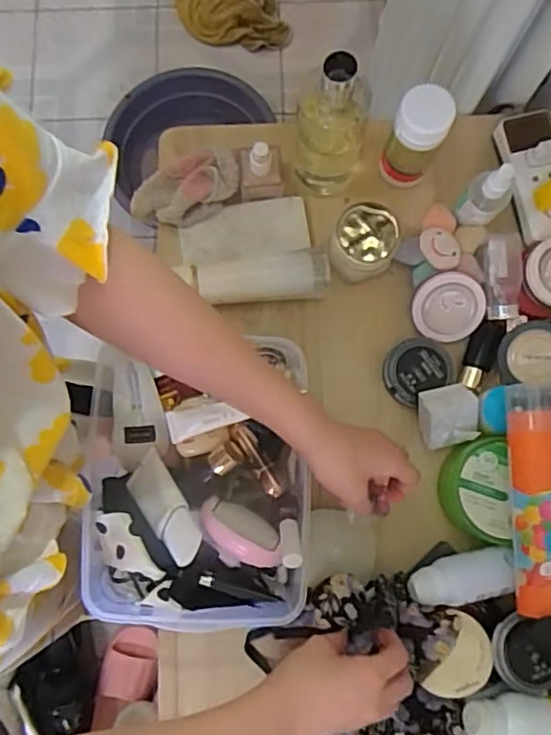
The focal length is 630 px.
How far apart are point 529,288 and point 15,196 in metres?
0.524

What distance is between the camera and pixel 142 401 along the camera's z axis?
1.974ft

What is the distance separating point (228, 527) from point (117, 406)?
156 millimetres

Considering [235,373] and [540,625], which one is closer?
[235,373]

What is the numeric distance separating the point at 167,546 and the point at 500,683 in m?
0.329

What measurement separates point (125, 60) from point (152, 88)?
17.3 centimetres

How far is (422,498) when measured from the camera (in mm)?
652

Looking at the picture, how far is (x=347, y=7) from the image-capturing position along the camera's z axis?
1604mm

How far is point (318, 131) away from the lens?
577mm

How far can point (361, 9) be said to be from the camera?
1.605 m

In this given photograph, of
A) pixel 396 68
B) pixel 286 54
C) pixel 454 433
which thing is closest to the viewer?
pixel 454 433

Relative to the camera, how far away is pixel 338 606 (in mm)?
559

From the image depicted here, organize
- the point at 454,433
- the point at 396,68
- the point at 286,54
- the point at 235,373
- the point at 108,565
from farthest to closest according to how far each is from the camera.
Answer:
the point at 286,54 → the point at 396,68 → the point at 454,433 → the point at 108,565 → the point at 235,373

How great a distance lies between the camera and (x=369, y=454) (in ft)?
1.687

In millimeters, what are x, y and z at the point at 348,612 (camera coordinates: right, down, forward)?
(63, 213, 556)

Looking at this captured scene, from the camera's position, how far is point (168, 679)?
598 millimetres

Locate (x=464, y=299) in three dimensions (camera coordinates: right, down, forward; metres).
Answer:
(0.190, -0.068, 0.648)

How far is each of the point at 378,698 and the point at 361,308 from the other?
1.217 feet

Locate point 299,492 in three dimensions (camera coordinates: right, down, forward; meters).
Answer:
(0.023, 0.120, 0.613)

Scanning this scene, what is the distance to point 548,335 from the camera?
638 millimetres

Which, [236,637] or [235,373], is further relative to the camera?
[236,637]

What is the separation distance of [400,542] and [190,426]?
0.812ft

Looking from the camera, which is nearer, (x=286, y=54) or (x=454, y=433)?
(x=454, y=433)
